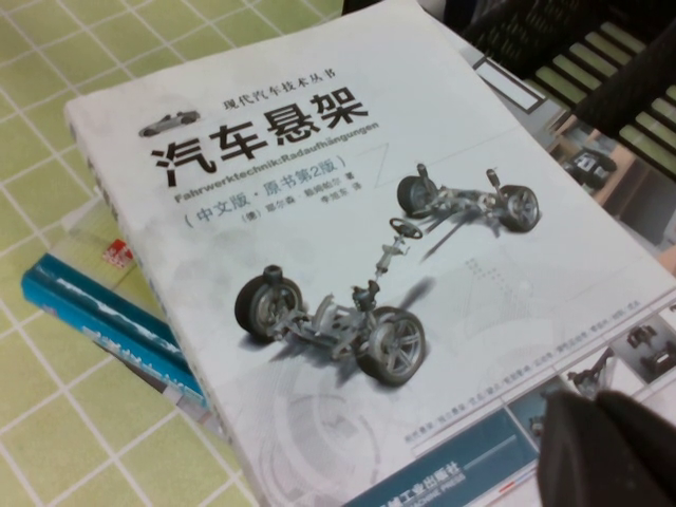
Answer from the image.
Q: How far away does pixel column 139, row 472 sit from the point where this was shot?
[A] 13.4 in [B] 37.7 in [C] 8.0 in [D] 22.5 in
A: A
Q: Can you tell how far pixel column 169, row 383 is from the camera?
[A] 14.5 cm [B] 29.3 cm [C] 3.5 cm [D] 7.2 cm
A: B
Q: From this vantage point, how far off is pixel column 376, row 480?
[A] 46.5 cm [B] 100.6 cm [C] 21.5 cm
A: C
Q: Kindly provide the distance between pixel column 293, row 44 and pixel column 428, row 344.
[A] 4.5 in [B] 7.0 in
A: B
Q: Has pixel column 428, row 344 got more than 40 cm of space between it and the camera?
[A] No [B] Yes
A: A
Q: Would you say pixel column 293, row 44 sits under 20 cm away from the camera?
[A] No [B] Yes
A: A
